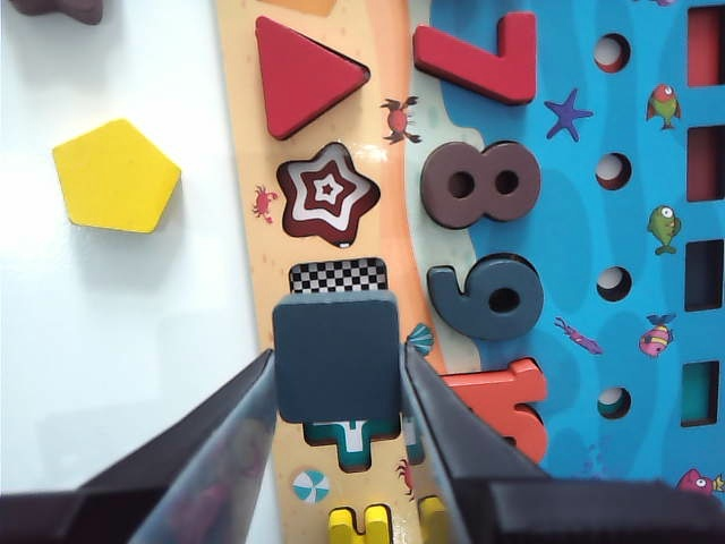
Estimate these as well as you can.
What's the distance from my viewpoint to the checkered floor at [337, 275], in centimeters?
19.1cm.

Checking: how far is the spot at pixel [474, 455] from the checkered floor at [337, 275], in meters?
0.128m.

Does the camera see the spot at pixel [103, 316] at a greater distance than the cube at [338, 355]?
Yes.

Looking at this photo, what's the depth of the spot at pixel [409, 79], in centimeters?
18.1cm.

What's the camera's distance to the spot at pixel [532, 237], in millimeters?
191mm.

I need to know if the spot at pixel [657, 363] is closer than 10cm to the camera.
No.

